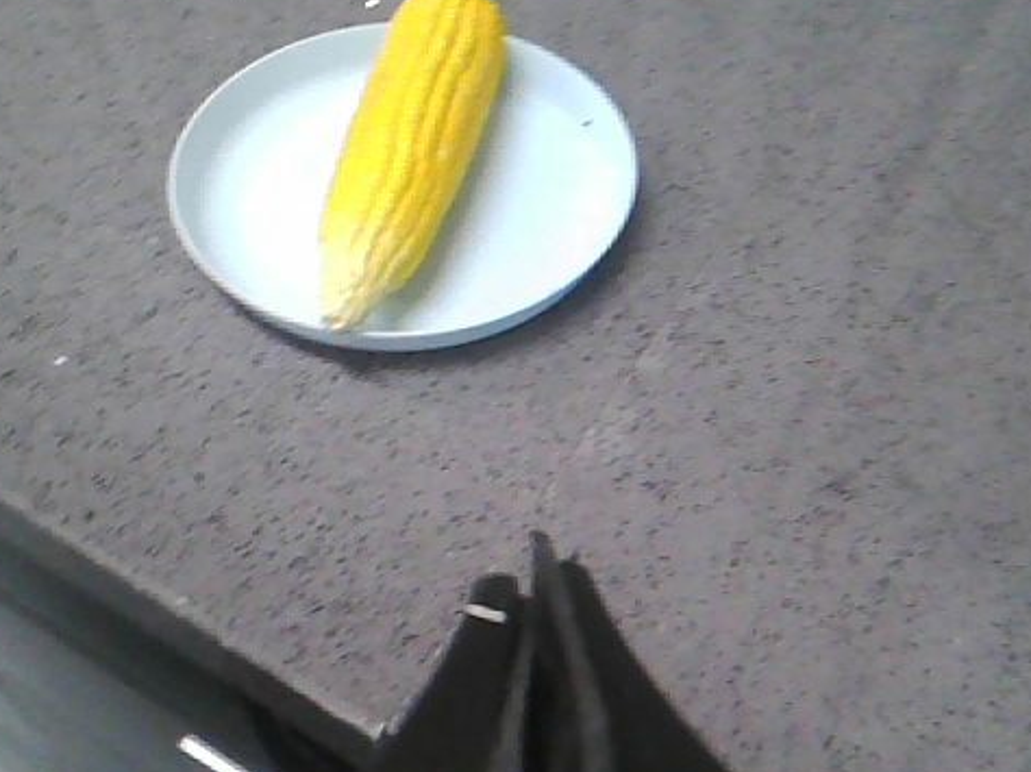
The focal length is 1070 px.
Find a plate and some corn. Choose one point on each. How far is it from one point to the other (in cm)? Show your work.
Plate: at (547, 198), depth ≈ 44.3 cm
Corn: at (433, 79), depth ≈ 41.9 cm
Difference across the image ≈ 6.2 cm
Depth difference = 44.3 - 41.9 = 2.4 cm
Straight-line distance = √(difference across the image² + depth difference²) = √(6.2² + 2.4²) = 6.6 cm
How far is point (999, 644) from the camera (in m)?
0.329
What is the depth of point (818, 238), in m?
0.439
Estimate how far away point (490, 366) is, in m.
0.391
